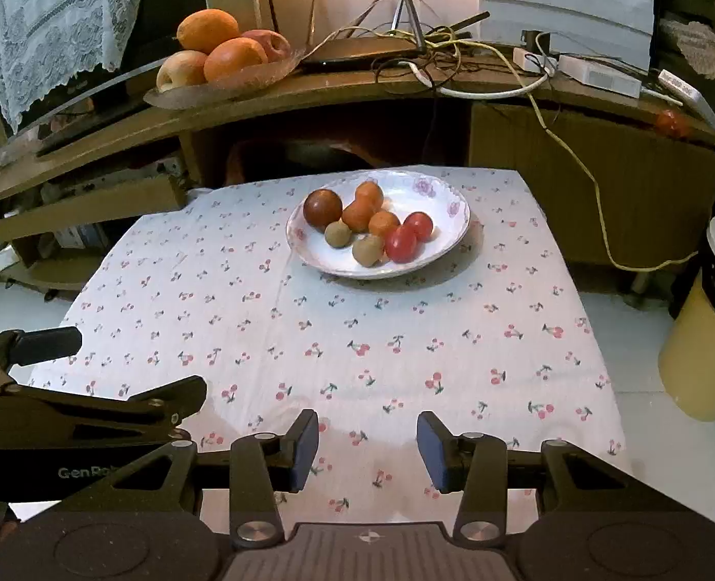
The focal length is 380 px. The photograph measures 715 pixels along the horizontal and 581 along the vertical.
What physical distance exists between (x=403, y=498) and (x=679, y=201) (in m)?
0.59

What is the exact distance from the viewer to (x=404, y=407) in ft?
0.83

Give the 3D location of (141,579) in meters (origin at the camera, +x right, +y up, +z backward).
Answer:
(-0.031, -0.040, -0.036)

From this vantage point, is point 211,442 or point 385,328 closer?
point 211,442

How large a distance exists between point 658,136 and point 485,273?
37.0 centimetres

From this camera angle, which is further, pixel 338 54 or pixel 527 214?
pixel 338 54

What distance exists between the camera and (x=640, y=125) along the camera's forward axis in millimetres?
390

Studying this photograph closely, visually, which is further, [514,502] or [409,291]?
[409,291]

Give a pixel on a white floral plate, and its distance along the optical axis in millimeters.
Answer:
[441,207], 393 millimeters

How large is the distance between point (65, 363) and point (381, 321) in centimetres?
34.4

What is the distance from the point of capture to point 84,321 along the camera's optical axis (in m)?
0.37

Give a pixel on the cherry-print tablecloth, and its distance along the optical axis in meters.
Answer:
[369,325], 0.312 meters

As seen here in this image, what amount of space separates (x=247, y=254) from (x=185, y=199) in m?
0.21

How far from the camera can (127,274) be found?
16.58 inches

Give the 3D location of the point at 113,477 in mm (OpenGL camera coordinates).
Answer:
(-53, -38, -62)

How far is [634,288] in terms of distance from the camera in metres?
0.63

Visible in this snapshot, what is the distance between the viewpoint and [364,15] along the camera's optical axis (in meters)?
0.62

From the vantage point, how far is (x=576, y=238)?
1.709 ft

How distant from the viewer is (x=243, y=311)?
347 millimetres
